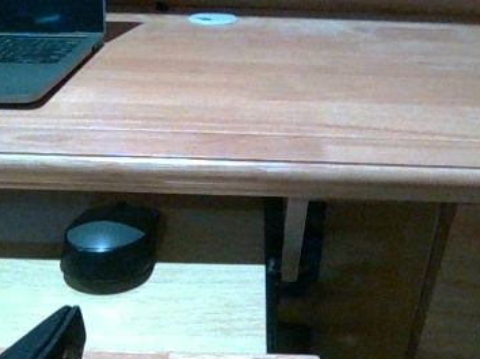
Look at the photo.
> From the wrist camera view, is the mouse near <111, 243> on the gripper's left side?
yes
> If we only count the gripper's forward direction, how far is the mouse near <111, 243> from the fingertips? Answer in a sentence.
Along the gripper's pointing direction, the mouse near <111, 243> lies ahead of the fingertips by 8.0 inches.
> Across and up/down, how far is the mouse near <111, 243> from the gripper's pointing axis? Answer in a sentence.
To line the gripper up with the mouse near <111, 243> in its own frame, it should move 3.6 inches left and 4.8 inches down.
